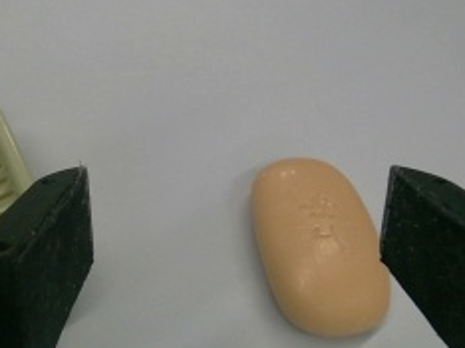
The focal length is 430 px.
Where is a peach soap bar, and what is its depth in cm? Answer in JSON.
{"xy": [318, 243], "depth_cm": 19.1}
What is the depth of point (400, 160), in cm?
25.9
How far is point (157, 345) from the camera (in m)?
0.18
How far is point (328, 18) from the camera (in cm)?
34.3
